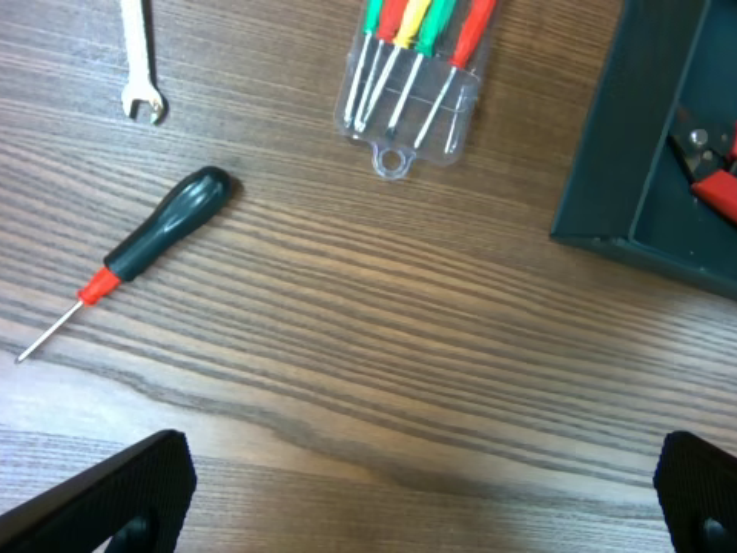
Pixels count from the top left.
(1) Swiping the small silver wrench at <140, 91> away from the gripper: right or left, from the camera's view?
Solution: Left.
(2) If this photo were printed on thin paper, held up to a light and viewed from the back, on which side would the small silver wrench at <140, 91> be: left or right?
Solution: Right.
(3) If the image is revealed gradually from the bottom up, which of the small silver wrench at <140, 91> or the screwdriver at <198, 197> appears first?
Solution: The screwdriver.
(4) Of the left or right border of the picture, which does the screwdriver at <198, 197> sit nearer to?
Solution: Left.
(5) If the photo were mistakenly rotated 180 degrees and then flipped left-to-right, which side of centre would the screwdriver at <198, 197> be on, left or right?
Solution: Left.
